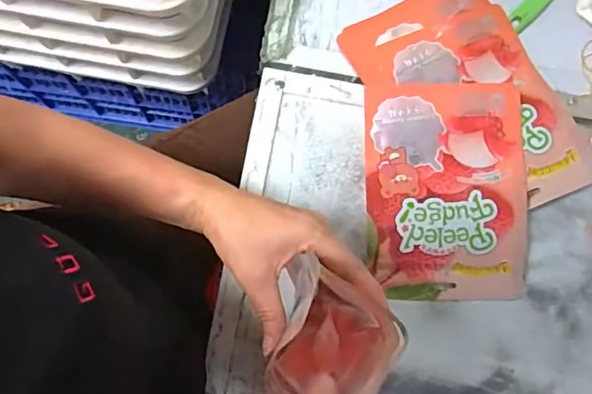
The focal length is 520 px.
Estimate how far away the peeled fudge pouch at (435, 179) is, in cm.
52.3
